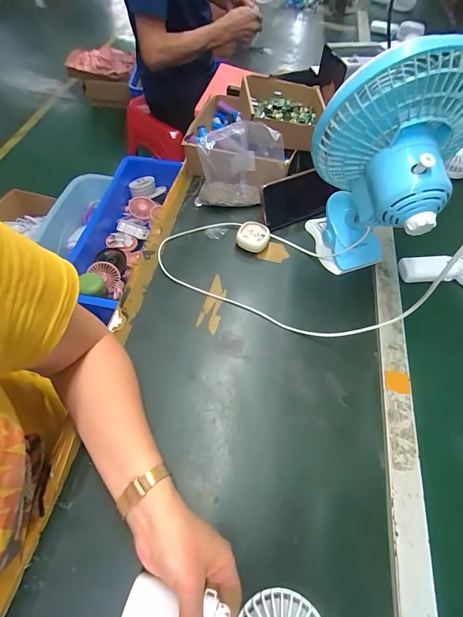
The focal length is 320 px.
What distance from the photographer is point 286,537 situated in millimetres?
352

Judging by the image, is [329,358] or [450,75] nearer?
[450,75]

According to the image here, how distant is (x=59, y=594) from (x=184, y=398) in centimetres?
22.6

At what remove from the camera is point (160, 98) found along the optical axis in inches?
49.50

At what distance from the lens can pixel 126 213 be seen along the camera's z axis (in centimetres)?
101.3

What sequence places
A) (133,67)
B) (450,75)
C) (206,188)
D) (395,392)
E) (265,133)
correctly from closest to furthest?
(450,75) → (395,392) → (265,133) → (206,188) → (133,67)

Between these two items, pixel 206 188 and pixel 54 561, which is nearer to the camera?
pixel 54 561

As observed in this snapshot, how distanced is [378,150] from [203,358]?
13.73 inches

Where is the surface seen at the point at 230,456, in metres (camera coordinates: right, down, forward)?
(-0.001, 0.181, 0.394)

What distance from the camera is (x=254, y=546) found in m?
0.347

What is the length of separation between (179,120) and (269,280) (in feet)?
3.519

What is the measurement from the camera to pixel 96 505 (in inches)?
14.14

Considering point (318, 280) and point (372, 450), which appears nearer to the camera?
point (372, 450)

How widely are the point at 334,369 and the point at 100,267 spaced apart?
0.665 metres

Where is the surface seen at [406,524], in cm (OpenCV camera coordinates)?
(19.6, 24.2, 35.7)

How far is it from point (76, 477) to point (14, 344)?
20.5 cm

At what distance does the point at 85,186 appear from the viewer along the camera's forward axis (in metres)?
1.142

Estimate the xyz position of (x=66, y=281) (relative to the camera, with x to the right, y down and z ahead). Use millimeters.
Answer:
(-151, -25, 298)

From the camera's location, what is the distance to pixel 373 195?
16.58 inches

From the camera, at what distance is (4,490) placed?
0.807 ft

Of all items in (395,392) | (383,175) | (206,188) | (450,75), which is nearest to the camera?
(450,75)

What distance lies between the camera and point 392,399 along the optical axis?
17.01 inches

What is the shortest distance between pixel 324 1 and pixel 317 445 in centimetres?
152.6
